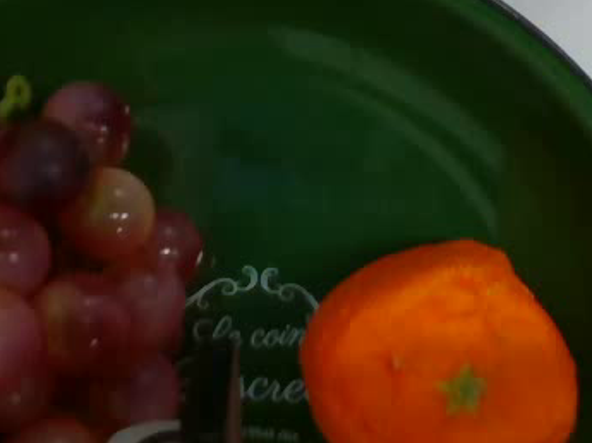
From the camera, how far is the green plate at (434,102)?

25.9 centimetres

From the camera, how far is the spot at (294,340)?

26.1 centimetres

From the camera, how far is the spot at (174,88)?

26.2 centimetres

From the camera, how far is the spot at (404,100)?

26.0 centimetres

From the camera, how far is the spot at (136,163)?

26.3 centimetres

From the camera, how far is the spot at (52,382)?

21.1 centimetres

